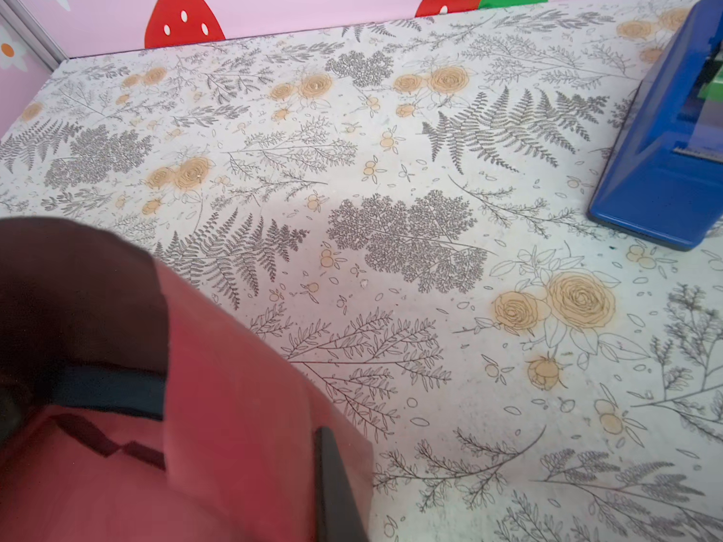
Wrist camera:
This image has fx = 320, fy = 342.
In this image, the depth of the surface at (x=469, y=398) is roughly 22.3 centimeters.
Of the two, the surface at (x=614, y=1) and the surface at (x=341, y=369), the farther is the surface at (x=614, y=1).
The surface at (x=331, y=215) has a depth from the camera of 29.5 centimeters.
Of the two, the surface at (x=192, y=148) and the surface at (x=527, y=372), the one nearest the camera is the surface at (x=527, y=372).
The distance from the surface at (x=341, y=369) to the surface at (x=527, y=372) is 12.1 centimeters.
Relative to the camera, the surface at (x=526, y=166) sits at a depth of 29.5 centimeters.
